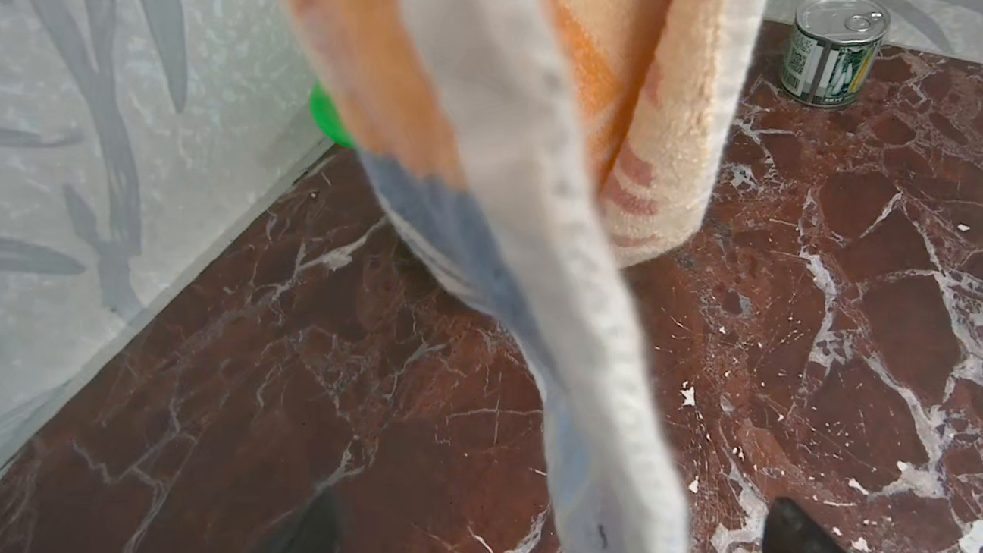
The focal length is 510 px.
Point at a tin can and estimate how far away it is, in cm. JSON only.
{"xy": [841, 20], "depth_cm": 43.6}
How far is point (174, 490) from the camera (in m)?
0.331
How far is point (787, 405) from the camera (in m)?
0.319
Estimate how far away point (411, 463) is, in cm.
32.4
